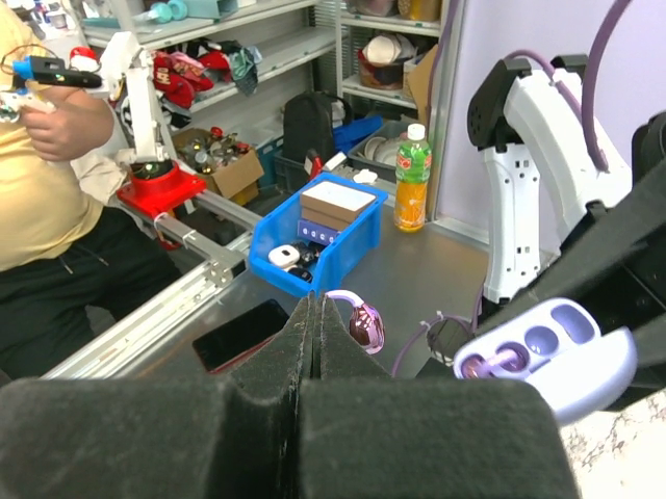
What's the range from the camera to pixel column 480, row 25? In mm, please. Return JSON.
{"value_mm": 616}

So how far is pixel column 280, row 253 from pixel column 208, row 29? In mm, please. Return JSON.
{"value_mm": 1557}

How far apart, point to point, are pixel column 584, row 322 and pixel column 69, row 211? In mm, please. Return JSON.
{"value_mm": 955}

What's the distance from my viewpoint to pixel column 584, row 322? In mm, please. Return JSON.
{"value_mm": 170}

Can you tell how far pixel column 280, row 253 is from the camera? In mm, please. Return JSON.
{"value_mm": 750}

Is it the case that pixel column 208, row 29 is closer to the camera than pixel column 69, row 211? Return JSON.
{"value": false}

Estimate, in the real 3D scene, the distance from pixel column 291, row 64 to pixel column 238, row 158. In mm, please. Return JSON.
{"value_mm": 714}

Would pixel column 291, row 64 be more than 5200 mm from the camera in this shot? Return JSON.
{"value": false}

